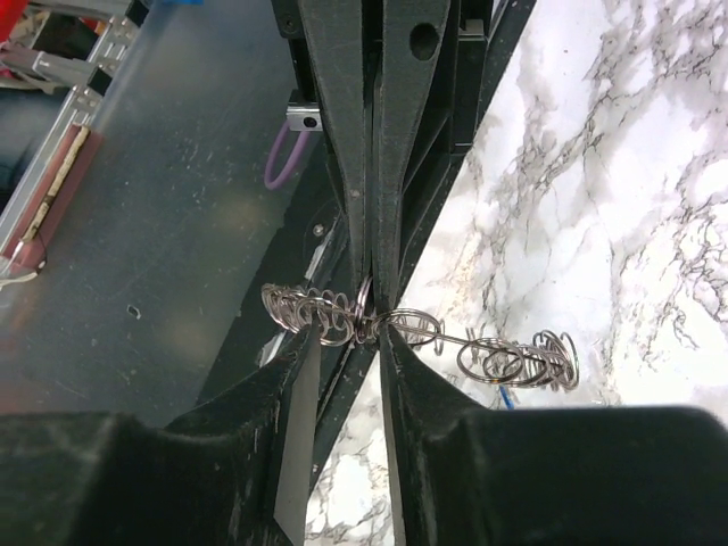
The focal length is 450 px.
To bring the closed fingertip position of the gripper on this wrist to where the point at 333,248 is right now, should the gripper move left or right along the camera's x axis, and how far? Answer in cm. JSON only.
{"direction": "left", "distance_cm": 2.6}

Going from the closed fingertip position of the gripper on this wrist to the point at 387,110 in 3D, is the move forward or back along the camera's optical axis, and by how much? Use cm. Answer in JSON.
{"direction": "back", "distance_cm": 2.0}

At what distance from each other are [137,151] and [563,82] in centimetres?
50.9

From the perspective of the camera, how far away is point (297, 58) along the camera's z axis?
0.553 ft

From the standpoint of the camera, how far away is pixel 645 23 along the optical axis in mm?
384

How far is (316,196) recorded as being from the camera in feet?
1.506

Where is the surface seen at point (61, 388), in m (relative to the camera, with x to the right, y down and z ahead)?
(-0.359, 0.133, 0.520)

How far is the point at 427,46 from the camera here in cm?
12.6

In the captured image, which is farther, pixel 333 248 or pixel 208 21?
pixel 208 21

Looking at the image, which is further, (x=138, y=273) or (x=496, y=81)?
(x=138, y=273)

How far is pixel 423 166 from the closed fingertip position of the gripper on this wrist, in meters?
0.072

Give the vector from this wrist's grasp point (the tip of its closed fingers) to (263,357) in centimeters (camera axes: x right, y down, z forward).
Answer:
(-9.4, 6.0, 28.2)

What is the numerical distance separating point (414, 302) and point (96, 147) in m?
0.501

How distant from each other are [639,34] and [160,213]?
1.723 feet

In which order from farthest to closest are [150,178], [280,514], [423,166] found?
[150,178] → [423,166] → [280,514]

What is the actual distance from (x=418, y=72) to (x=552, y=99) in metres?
0.325

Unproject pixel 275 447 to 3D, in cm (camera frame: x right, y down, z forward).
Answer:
(-1.6, 3.0, 7.8)

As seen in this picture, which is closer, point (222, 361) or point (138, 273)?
point (222, 361)

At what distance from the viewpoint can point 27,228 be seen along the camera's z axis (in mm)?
551

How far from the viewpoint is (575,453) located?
0.032 m

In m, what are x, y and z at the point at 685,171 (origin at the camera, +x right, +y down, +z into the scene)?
(0.248, -0.081, 0.344)

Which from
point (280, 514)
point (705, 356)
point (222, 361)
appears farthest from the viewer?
point (222, 361)

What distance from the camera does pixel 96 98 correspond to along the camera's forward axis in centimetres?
63.4

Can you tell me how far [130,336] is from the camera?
1.646 feet

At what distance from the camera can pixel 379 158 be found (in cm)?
13.3

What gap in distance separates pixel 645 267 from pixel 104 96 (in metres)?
0.708

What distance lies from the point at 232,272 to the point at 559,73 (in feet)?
1.218
